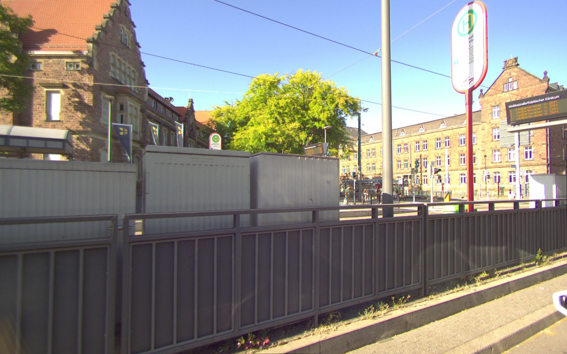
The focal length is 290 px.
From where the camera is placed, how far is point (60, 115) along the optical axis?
25.0 metres

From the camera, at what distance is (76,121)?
2505cm

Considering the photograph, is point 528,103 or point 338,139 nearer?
point 528,103

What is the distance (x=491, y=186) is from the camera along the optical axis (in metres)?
52.7

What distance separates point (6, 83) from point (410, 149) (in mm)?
68873

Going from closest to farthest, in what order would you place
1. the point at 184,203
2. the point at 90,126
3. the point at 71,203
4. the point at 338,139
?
the point at 71,203 < the point at 184,203 < the point at 90,126 < the point at 338,139

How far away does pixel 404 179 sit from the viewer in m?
57.1

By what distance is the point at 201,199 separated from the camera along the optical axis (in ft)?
6.90

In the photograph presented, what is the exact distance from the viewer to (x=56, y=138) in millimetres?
9215

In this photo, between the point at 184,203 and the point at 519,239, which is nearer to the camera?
the point at 184,203

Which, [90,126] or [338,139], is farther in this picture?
[338,139]

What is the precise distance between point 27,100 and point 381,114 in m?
32.5

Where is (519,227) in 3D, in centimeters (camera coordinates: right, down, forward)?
(347, 68, 431)

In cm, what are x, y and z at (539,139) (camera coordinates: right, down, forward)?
(4089, -613, 4694)

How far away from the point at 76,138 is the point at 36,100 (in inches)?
187

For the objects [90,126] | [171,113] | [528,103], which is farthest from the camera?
[171,113]

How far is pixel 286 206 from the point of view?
2.41 m

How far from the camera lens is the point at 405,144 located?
228ft

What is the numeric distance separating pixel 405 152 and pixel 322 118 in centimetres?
4897

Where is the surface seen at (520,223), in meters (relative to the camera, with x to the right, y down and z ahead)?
(3.48, 0.63, 4.32)

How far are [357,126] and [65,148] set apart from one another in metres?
27.2

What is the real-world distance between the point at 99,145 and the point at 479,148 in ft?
198

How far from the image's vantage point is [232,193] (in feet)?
7.31
